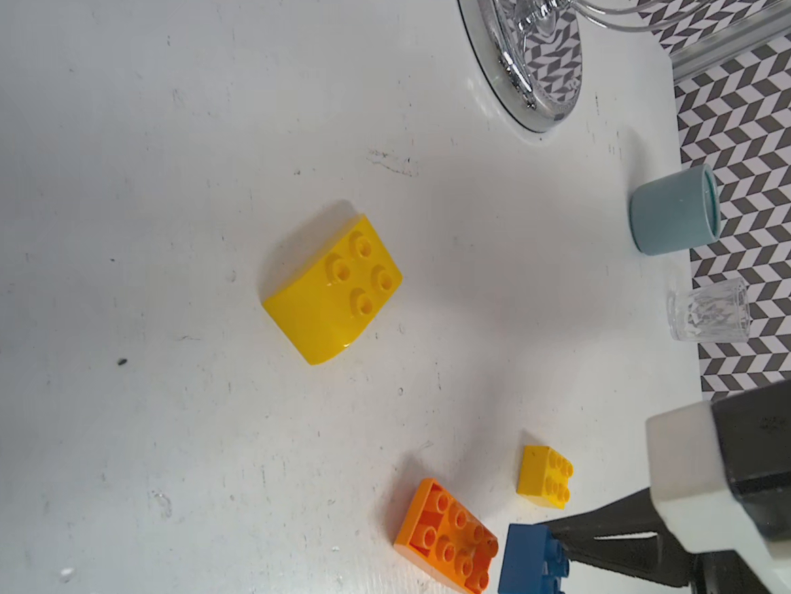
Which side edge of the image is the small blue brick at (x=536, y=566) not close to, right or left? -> left
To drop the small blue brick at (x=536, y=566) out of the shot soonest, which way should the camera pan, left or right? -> left
